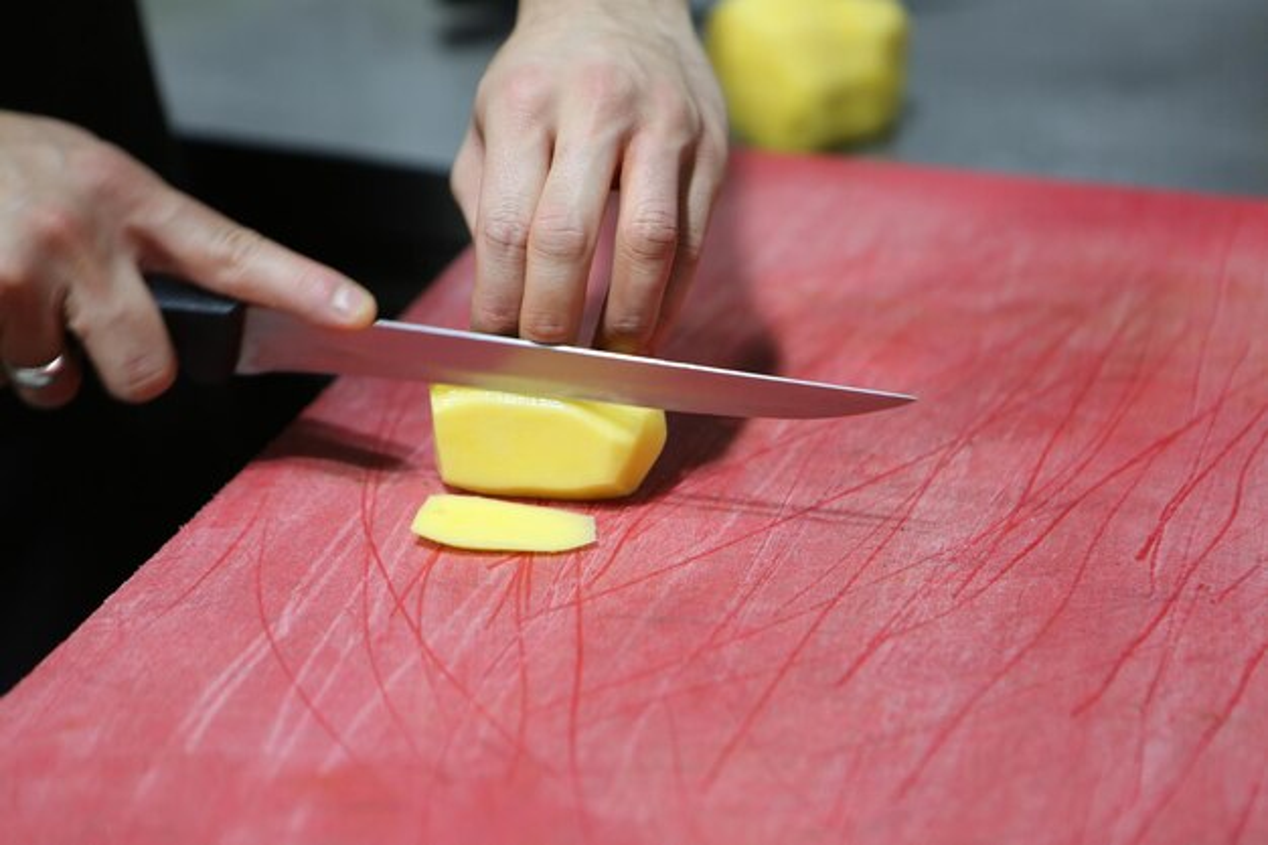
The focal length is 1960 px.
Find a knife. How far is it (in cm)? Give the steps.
Position in the image: (479, 363)
Edge pixels: (169, 327), (910, 400)
Span in the image = √((910 − 169)² + (400 − 327)²) = 745 px
Physical span ≈ 23.5 cm
Depth = focal length × physical span ÷ span in the image = 1960 × 23.5 ÷ 745 = 61.8 cm
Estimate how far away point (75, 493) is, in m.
0.77
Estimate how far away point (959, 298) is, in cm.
73.2
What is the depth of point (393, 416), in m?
0.68
